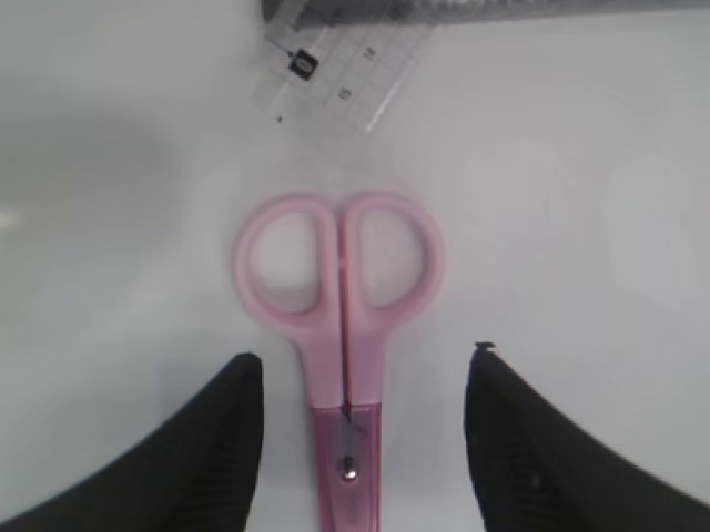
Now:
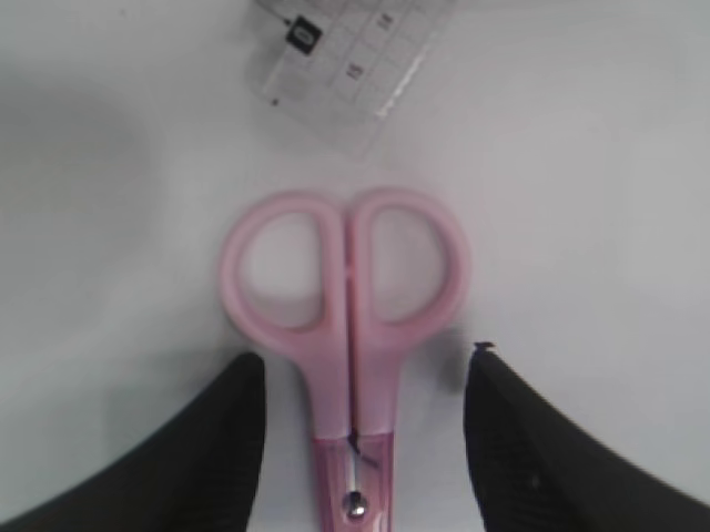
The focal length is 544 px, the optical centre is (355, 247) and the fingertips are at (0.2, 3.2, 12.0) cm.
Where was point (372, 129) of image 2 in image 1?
[360, 140]
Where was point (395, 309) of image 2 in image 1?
[381, 295]
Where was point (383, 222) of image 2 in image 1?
[371, 220]
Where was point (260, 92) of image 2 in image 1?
[267, 112]
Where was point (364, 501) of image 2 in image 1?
[356, 465]
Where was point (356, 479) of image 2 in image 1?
[349, 445]
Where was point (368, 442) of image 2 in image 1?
[359, 411]
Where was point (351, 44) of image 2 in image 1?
[342, 72]
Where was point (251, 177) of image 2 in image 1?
[258, 183]
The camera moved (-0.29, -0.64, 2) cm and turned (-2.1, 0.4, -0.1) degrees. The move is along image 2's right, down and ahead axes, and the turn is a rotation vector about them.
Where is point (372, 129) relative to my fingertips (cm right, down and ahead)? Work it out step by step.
Match in image 1: (360, 140)
Lens distortion: small, but the point shifts too little to triangulate reliably
Estimated depth ~ 11.1 cm
Right of the camera = (x - centre x) * depth / focal length = (372 - 355) * 11.1 / 544 = 0.3 cm
Down from the camera = (y - centre y) * depth / focal length = (129 - 247) * 11.1 / 544 = -2.4 cm
Offset = (right, down, depth) - fingertips = (0.3, -2.4, 11.1) - (0.2, 3.2, 12.0) = (0.1, -5.6, -0.9) cm
Between the fingers? no
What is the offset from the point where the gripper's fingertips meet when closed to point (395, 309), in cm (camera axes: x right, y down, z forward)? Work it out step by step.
Match in image 1: (381, 295)
Lens distortion: small
With the camera's turn undone = (381, 295) rotated by (2.1, -0.4, 0.1) degrees = (377, 275)
Disparity in y = 275 - 309 = -34 px
Pixels from centre = 275 - 247 = 28 px
Depth = (focal length * move down - pixels from centre * move ahead) / disparity = (544 * (-0.64) - 28 * 2) / (-34) = (-348.16 - 56) / (-34) = -404.16 / (-34) = 11.9 cm
Right of the camera = (x - centre x) * depth / focal length = (395 - 355) * 11.9 / 544 = 0.9 cm
Down from the camera = (y - centre y) * depth / focal length = (309 - 247) * 11.9 / 544 = 1.4 cm
Offset = (right, down, depth) - fingertips = (0.9, 1.4, 11.9) - (0.2, 3.2, 12.0) = (0.7, -1.8, -0.1) cm
Between the fingers? maybe
